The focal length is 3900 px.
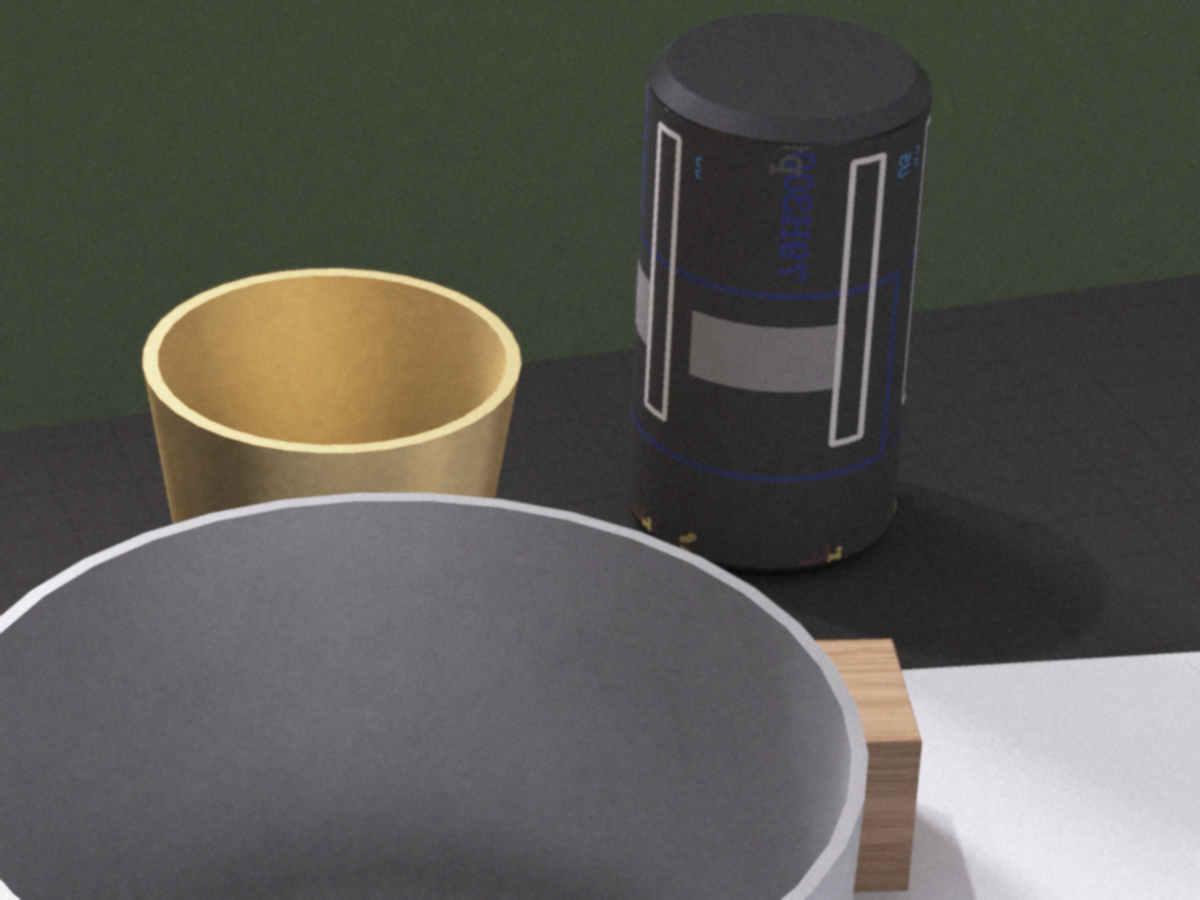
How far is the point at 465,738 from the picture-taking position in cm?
80.6

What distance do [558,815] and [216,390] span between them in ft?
0.443

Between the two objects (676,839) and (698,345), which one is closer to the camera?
(676,839)

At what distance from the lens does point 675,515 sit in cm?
93.6

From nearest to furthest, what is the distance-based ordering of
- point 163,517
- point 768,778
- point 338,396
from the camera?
point 768,778
point 338,396
point 163,517

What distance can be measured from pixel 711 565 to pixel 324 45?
0.509 meters

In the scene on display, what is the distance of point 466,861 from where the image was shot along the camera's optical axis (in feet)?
2.693

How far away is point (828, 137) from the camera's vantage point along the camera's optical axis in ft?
2.878

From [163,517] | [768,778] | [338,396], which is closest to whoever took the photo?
[768,778]

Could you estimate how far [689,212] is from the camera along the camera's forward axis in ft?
2.936

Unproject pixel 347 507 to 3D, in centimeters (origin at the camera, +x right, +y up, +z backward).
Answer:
(-5.0, -1.1, -77.9)

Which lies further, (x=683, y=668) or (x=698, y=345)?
(x=698, y=345)

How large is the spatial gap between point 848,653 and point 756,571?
97mm

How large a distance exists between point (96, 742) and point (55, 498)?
19.4 centimetres

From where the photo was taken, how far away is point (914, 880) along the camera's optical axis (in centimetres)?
83.6

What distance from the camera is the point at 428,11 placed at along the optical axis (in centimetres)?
124.3

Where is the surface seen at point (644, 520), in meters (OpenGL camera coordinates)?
(0.011, -0.017, -0.947)

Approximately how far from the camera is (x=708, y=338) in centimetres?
90.7

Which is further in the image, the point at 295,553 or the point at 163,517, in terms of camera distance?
the point at 163,517

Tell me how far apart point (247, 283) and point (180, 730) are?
127 mm

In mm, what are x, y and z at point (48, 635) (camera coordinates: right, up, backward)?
(-106, -36, -749)

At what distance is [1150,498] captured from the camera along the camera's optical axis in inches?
38.50

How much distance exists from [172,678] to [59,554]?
162mm
